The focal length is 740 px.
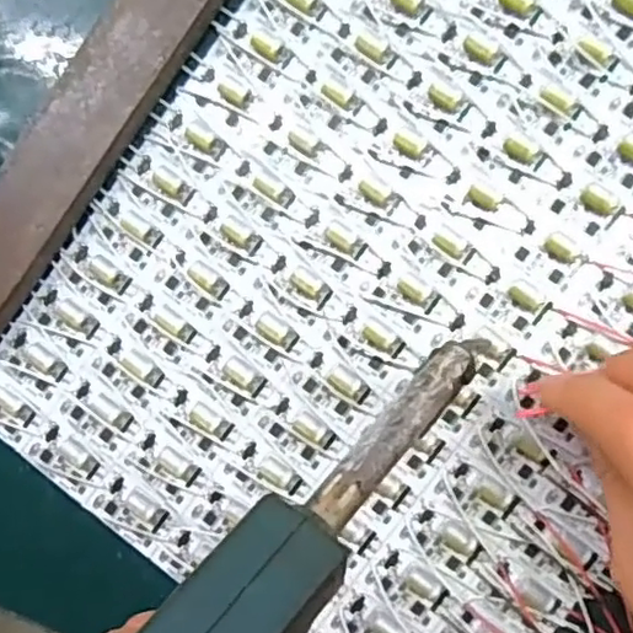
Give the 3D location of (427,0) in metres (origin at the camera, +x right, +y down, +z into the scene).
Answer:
(0.042, -0.124, 0.299)

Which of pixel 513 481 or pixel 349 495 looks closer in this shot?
pixel 349 495

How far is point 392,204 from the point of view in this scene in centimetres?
29.7

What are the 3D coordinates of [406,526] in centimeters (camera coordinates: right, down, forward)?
(3.4, 8.2, 29.3)

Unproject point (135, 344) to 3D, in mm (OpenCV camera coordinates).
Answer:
(-75, 12, 295)

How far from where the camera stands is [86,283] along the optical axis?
299mm

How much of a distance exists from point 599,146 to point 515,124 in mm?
32

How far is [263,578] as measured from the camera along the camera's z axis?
17.7 centimetres

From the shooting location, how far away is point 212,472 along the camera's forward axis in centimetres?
29.4

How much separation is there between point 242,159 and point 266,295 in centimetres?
5.6

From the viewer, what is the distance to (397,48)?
0.300m

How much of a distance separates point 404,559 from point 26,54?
10.17 inches

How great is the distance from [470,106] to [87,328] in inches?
6.97

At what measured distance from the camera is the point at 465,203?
297 mm

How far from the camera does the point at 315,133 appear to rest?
0.973ft

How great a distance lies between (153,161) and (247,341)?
8.4cm

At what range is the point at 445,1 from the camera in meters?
0.300

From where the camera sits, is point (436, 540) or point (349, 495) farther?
point (436, 540)

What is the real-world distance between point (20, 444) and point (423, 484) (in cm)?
16.6

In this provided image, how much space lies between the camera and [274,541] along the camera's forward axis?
184 mm
